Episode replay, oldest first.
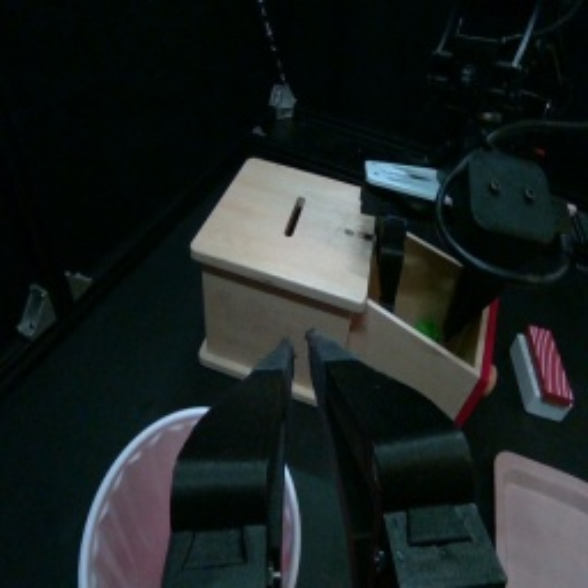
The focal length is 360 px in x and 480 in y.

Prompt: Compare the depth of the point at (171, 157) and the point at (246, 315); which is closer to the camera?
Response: Going with the point at (246, 315).

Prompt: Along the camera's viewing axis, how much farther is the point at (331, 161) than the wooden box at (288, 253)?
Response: 41.7 centimeters more distance.

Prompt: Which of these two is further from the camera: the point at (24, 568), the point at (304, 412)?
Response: The point at (304, 412) is more distant.

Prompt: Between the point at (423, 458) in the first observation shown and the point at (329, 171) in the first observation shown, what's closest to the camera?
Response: The point at (423, 458) in the first observation shown is closer.

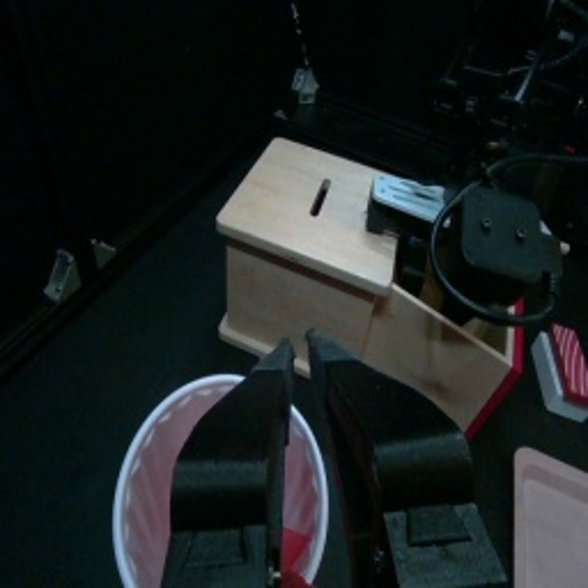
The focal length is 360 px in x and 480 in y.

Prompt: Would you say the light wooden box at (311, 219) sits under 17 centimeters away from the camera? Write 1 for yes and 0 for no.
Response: 0

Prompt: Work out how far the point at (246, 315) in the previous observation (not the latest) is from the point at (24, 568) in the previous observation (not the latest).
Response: I get 22.0 centimeters.

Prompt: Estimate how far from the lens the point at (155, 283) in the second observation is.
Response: Approximately 42.6 centimeters.

